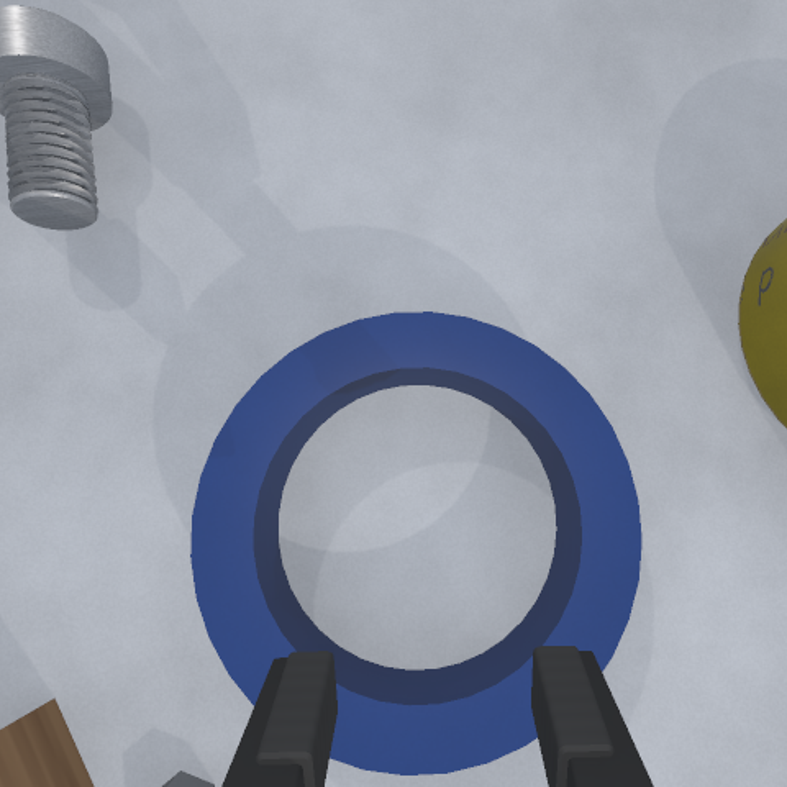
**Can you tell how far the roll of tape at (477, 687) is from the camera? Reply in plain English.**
12.6 centimeters or so.

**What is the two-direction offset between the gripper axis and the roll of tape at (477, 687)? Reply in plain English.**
1.0 centimeters to the right and 3.0 centimeters down, then it's aligned.

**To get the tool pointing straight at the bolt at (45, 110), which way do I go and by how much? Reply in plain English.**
Shift 9.8 centimeters to the left and 9.8 centimeters up.

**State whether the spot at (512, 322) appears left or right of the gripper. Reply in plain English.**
Right, no doubt.

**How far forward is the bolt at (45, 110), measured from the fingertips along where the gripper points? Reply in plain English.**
That'd be 8.6 centimeters.

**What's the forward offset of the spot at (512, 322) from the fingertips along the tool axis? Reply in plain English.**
Close to 8.8 centimeters.

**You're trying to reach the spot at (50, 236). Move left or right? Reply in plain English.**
left

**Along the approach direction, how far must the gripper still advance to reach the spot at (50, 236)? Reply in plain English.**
Roughly 9.7 centimeters ahead of the tips.

